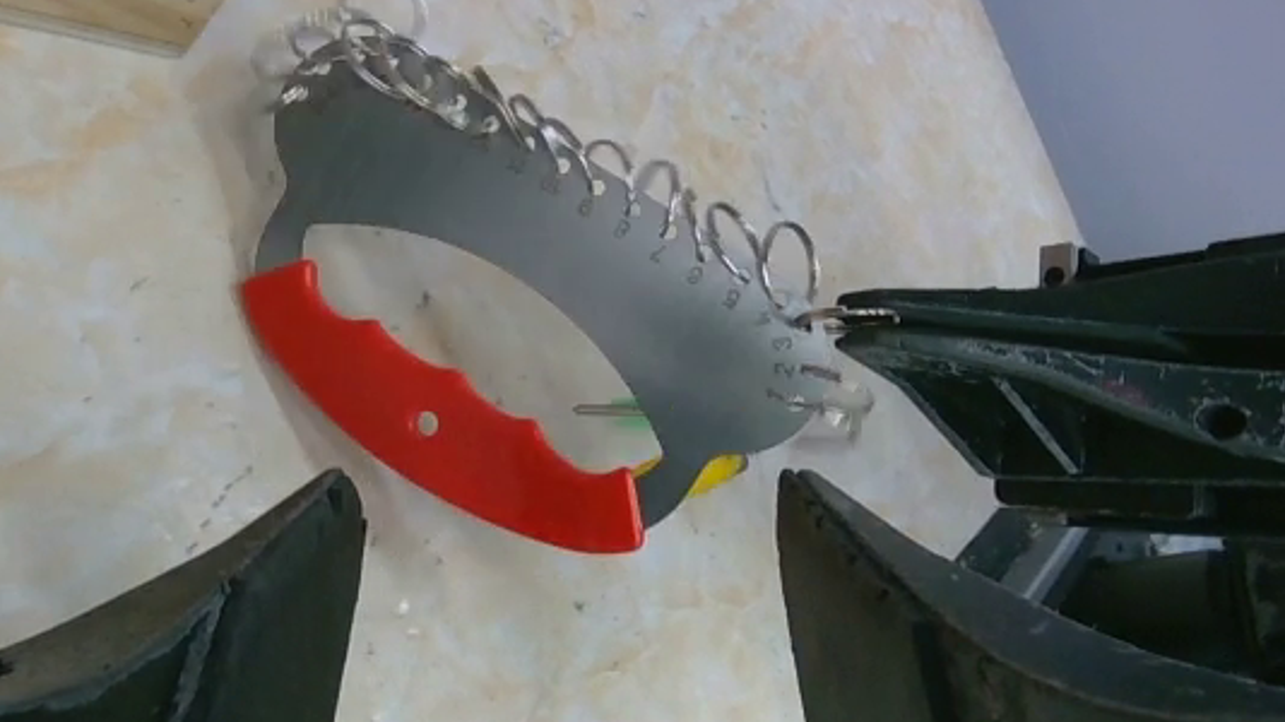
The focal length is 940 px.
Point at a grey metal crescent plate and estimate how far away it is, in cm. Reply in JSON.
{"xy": [694, 338], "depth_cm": 22.0}
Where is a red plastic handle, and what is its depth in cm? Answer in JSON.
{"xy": [417, 415], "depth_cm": 23.0}
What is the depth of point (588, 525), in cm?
22.2
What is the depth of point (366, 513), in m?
0.244
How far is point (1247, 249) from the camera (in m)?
0.217
